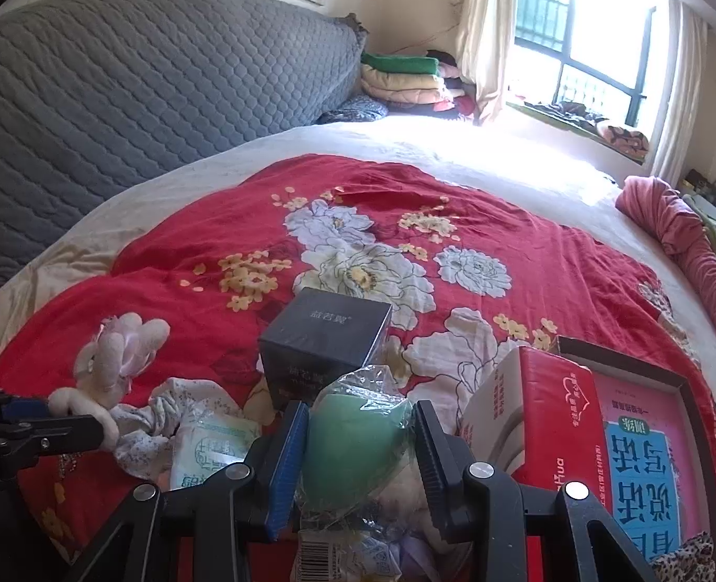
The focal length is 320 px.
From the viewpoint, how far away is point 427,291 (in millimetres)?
349

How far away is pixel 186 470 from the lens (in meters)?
0.14

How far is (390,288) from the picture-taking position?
35.0cm

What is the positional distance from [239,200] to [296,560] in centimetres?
49.3

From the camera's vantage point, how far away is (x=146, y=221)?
438 millimetres

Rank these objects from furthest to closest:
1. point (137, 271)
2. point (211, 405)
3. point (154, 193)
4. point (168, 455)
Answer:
point (154, 193), point (137, 271), point (211, 405), point (168, 455)

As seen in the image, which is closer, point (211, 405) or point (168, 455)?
point (168, 455)

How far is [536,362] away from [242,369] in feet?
0.72

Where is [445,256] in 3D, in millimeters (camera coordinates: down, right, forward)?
(-48, 116, 420)

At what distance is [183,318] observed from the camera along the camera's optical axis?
0.28m

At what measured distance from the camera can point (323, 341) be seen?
20.3 cm

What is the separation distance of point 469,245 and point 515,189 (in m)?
0.40

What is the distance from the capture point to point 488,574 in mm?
38

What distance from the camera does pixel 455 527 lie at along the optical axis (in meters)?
0.06

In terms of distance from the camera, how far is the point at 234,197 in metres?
0.50

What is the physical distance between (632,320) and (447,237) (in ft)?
1.01

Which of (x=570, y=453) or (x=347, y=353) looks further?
(x=347, y=353)

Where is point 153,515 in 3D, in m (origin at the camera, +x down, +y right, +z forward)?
(0.050, -0.049, 0.050)

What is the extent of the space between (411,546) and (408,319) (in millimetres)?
211

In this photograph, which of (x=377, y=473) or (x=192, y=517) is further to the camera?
(x=377, y=473)

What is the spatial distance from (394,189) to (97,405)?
0.55 metres

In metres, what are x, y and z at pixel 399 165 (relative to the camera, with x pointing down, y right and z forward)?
(-0.254, 0.083, 0.615)

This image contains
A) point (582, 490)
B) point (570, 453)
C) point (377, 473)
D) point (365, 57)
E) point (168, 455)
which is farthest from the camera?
point (365, 57)
